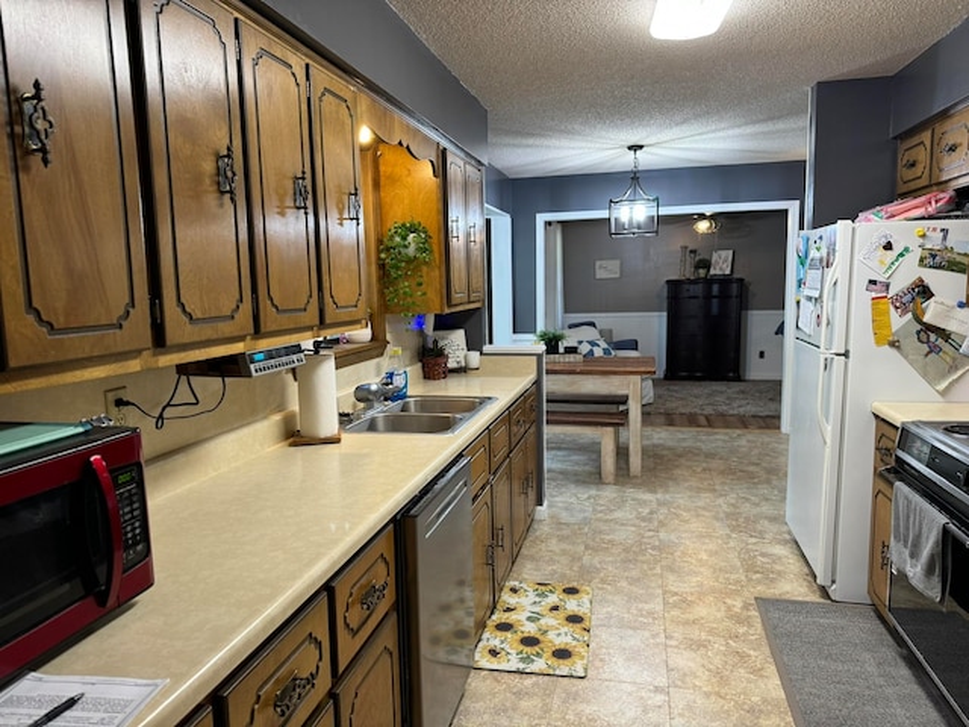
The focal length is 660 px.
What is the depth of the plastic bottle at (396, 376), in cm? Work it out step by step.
Edge pixels: (395, 346), (395, 401)
Real size ≈ 24.9 cm
Apparent size = 401 − 346 = 55 px
Depth = focal length × real size ÷ apparent size = 660 × 24.9 ÷ 55 = 298.8 cm
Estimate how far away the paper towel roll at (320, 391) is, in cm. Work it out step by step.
Edge pixels: (315, 354), (319, 440)
Real size ≈ 28.8 cm
Apparent size = √((319 − 315)² + (440 − 354)²) = 86 px
Depth = focal length × real size ÷ apparent size = 660 × 28.8 ÷ 86 = 221.0 cm
